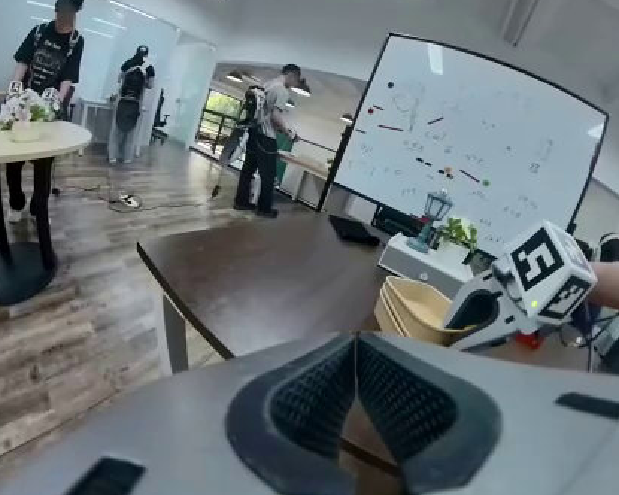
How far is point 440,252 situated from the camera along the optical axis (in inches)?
22.36

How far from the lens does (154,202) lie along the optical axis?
2.165 metres

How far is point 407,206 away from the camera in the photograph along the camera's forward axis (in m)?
1.002

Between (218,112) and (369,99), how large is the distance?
4659 millimetres

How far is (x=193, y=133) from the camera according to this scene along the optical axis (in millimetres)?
4542

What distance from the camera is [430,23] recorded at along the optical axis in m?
1.922

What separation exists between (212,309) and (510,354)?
0.597 metres

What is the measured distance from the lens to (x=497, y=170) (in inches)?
29.08

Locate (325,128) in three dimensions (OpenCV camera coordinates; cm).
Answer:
(23.2, -203.4, 353.9)

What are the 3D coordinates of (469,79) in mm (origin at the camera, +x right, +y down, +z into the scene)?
(711, -770, 695)

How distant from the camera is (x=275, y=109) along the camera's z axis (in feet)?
7.007

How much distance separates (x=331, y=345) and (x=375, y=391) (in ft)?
0.094

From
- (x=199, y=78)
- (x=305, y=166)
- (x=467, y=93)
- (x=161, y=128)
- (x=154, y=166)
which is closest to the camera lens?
(x=467, y=93)

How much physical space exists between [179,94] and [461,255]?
6.159 meters

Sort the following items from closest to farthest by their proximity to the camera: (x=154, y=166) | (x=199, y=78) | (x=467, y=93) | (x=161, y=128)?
(x=467, y=93), (x=154, y=166), (x=199, y=78), (x=161, y=128)

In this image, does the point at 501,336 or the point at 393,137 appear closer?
the point at 501,336

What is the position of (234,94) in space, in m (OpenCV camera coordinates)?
(-1.760, -3.265, 4.263)

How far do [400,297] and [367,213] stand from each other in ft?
9.116

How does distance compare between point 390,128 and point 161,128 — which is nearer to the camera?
point 390,128

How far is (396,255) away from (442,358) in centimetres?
52.6

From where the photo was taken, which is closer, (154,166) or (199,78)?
(154,166)

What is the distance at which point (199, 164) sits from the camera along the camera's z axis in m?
3.995

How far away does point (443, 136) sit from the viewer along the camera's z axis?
0.835 meters
